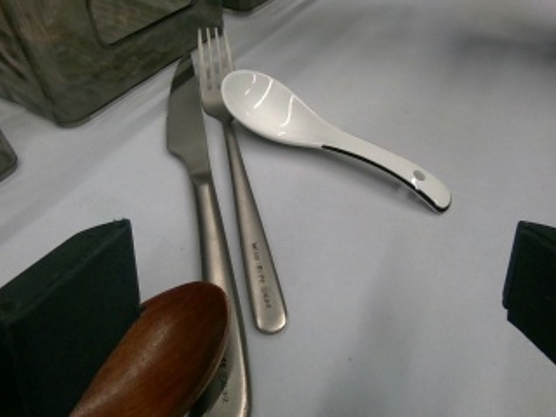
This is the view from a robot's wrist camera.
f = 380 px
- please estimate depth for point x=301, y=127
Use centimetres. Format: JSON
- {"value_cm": 20.4}
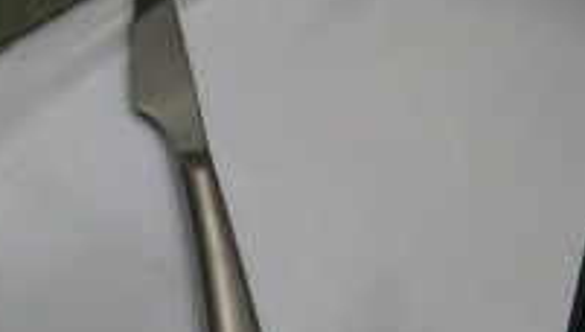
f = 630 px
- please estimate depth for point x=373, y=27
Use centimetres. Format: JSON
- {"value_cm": 27.2}
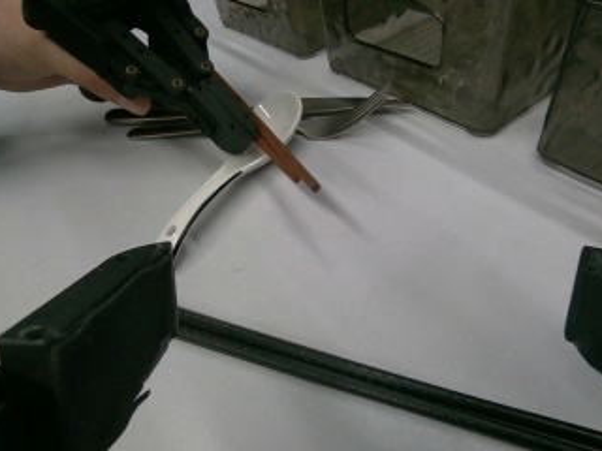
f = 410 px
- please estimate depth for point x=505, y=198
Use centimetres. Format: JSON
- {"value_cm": 19.1}
